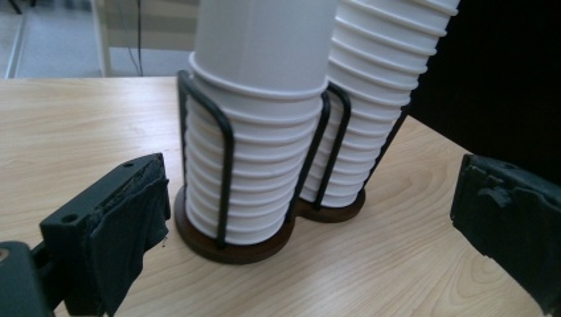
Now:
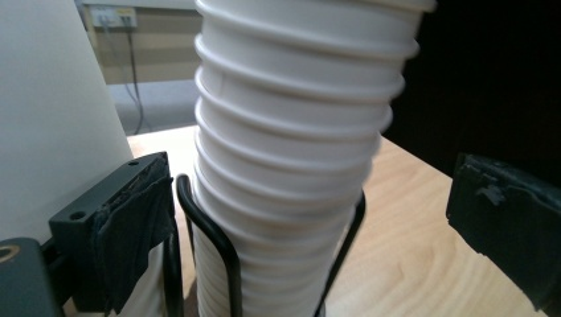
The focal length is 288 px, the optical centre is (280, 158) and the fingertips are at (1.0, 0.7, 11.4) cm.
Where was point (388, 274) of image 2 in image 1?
[401, 181]
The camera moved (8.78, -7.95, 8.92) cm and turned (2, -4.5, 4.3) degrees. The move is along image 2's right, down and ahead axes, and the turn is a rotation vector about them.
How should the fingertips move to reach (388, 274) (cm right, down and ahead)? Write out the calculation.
Match in image 1: (401, 181)
Lens distortion: small
Without the rotation = (401, 181) rotated by (-2, 4.5, -4.3) degrees = (431, 182)
Disparity in y = 182 − 274 = -92 px
Pixels from centre = 182 − 158 = 24 px
Depth = (focal length × move down − pixels from centre × move ahead) ÷ disparity = (288 × (-7.95) − 24 × 8.92) ÷ (-92) = (-2289.6 − 214.08) ÷ (-92) = -2503.68 ÷ (-92) = 27.2 cm
Right of the camera = (x − centre x) × depth ÷ focal length = (388 − 280) × 27.2 ÷ 288 = 10.2 cm
Down from the camera = (y − centre y) × depth ÷ focal length = (274 − 158) × 27.2 ÷ 288 = 11.0 cm
Offset = (right, down, depth) − fingertips = (10.2, 11.0, 27.2) − (1.0, 0.7, 11.4) = (9.2, 10.3, 15.8) cm
Is that point where the fingertips would close? no
